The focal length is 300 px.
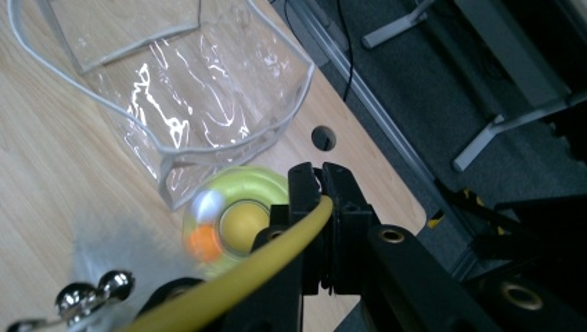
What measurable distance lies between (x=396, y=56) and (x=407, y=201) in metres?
1.231

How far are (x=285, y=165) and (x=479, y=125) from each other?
157.7cm

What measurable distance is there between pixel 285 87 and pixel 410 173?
3.499 ft

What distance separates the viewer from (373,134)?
1.406 metres

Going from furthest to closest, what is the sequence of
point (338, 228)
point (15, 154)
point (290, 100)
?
point (290, 100) → point (15, 154) → point (338, 228)

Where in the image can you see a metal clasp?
(89, 293)

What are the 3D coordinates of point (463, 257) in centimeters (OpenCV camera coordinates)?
(80.4, 43.7, 141.4)

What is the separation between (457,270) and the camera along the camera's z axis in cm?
138.8

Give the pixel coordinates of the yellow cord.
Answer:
(277,257)

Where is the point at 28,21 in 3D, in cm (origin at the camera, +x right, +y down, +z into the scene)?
(-37.1, -20.3, 42.0)

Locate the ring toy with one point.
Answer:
[237, 213]

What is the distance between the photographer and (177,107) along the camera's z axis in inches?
18.34

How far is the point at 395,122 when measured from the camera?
146.8 centimetres

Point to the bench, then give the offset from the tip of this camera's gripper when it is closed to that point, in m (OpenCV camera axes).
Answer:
[56,194], offset (-0.315, 0.031, 0.274)

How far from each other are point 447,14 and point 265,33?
1.726 m

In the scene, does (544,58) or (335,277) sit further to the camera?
(544,58)

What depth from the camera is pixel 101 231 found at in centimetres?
39.4

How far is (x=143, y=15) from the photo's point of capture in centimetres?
48.1

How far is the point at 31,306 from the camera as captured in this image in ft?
1.155

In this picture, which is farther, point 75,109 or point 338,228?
point 75,109

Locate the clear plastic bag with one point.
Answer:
(201, 97)

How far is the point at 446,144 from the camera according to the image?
1.546 m
